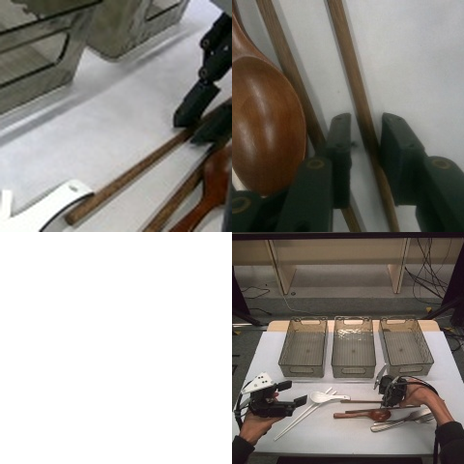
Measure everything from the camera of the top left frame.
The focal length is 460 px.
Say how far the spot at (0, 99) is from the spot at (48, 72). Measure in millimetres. 48 mm
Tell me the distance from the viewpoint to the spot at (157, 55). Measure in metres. 0.471 m
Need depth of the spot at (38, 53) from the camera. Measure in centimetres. 40.2 cm
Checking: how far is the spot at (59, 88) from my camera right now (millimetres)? 376 mm
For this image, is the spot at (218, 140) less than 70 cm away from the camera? yes
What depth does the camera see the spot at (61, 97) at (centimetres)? 36.9 cm
